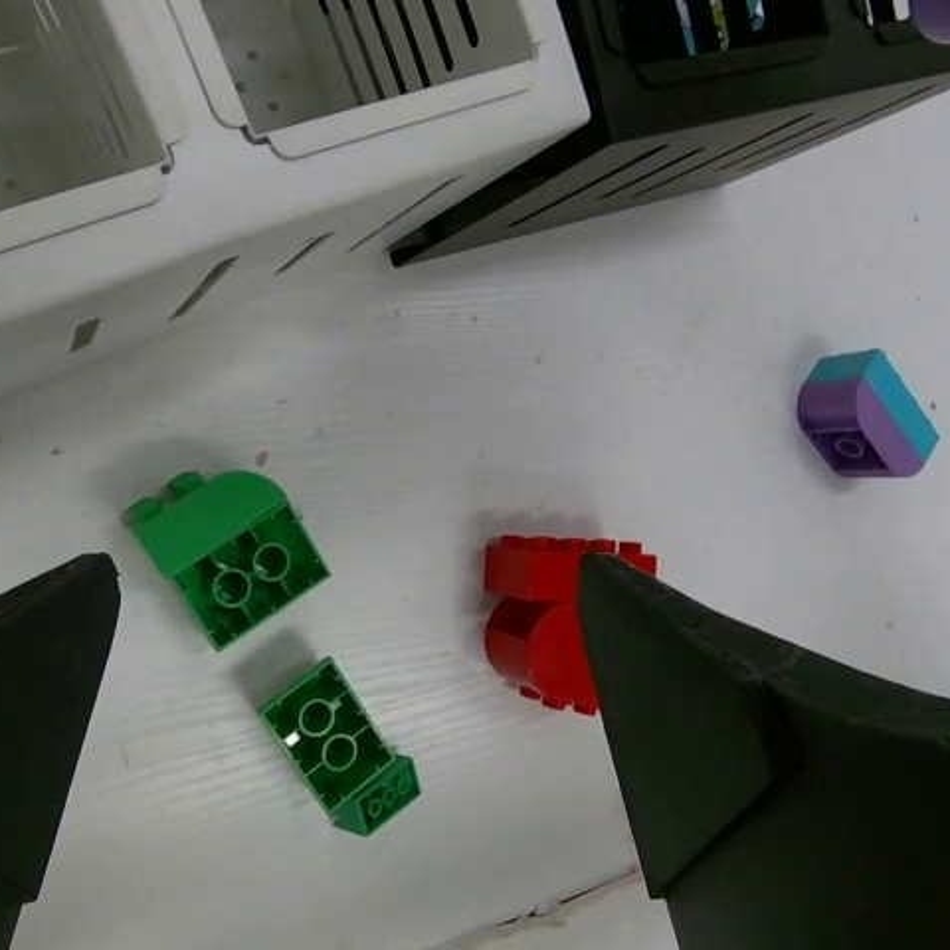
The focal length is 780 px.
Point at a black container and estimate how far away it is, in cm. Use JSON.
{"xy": [685, 123], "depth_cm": 19.7}
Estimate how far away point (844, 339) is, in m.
0.408
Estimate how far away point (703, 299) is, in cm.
36.9
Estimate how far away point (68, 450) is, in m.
0.260
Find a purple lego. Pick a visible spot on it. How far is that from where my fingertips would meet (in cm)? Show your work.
Where the fingertips would meet: pixel (341, 570), depth: about 14.9 cm
Purple lego: pixel (848, 424), depth: about 37.3 cm
Ahead = object depth - fingertip depth = 37.3 - 14.9 = 22.4 cm
Right of the fingertips: about 23.7 cm
Down from the fingertips: about -4.6 cm
Straight-line distance = sqrt(ahead^2 + right^2 + down^2) = sqrt(22.4^2 + 23.7^2 + (-4.6)^2) = 32.9 cm
